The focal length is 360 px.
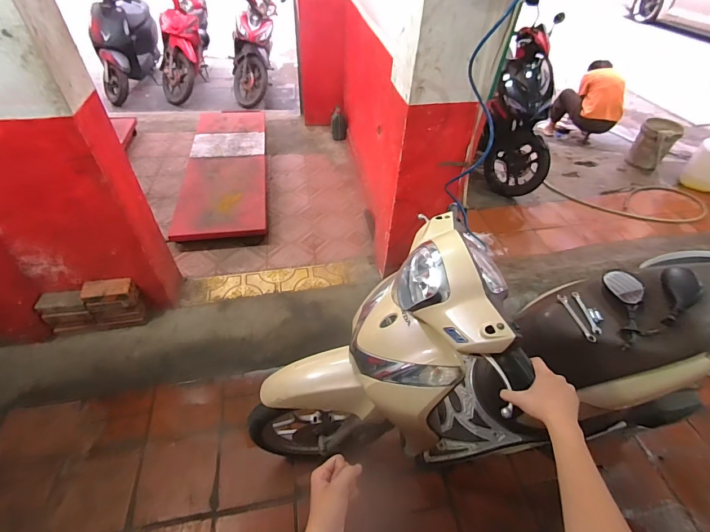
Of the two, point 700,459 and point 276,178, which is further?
point 276,178

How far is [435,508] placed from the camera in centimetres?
134.4

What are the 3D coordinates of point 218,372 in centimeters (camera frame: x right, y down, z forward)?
(-65.9, 51.2, 172.5)

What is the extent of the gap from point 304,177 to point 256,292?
1127mm

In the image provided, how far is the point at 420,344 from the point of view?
3.218ft

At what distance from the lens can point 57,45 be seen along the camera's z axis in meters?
1.13

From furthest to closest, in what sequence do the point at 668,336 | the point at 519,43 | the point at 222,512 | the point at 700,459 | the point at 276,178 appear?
the point at 276,178
the point at 519,43
the point at 700,459
the point at 222,512
the point at 668,336

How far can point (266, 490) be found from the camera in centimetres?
138.9

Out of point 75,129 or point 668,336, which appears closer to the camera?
point 668,336

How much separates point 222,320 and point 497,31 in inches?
66.72

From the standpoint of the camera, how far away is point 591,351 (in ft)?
3.37

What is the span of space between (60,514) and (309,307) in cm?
126.6

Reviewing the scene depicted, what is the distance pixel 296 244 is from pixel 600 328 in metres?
1.70

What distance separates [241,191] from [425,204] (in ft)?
4.20

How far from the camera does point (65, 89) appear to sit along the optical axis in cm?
115.3

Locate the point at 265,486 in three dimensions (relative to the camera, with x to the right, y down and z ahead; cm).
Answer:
(-34.8, 85.8, 139.4)

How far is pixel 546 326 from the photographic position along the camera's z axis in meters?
1.12

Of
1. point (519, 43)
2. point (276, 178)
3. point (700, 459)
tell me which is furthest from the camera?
point (276, 178)

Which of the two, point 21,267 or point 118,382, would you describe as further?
point 118,382

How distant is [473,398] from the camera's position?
135.5cm

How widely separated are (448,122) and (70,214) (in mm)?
1653

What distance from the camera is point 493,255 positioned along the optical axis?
2.45 m

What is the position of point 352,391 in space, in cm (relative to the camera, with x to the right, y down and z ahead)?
(-0.7, 36.3, 103.0)
